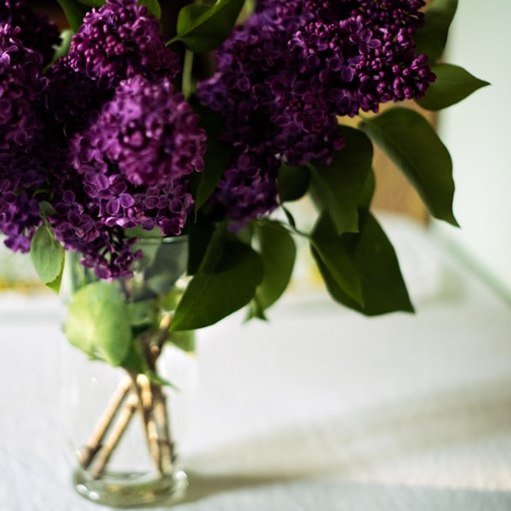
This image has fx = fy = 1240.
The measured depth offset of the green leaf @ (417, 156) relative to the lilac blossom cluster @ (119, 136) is 11.2 cm.
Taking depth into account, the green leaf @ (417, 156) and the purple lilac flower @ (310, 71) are 10.1 cm apart.
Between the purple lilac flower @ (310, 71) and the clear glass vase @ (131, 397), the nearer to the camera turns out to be the purple lilac flower.
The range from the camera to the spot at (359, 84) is 69.6 cm.
